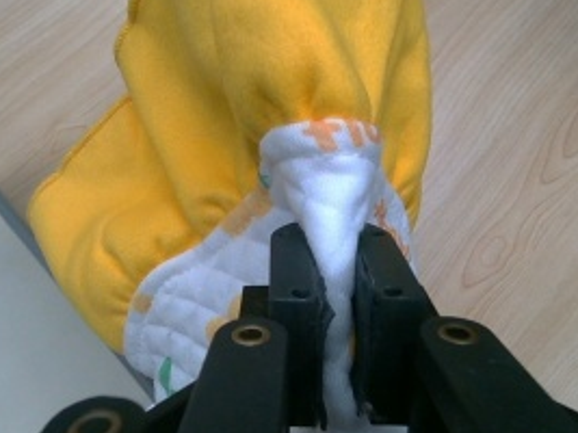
[request] Between the surface at x=481, y=343 and the surface at x=282, y=237, which is at greater depth?
[reply] surface at x=282, y=237
[request] Depth difference? the surface at x=22, y=150 vs. the surface at x=349, y=349. Give it in millimeters. Number only.
[reply] 255
[request] How much distance separates the camera from the surface at x=464, y=33 (millimeters)? Number only.
[reply] 380
[request] Quick one: depth of the surface at x=529, y=319 (millimeters)? Number only.
[reply] 294
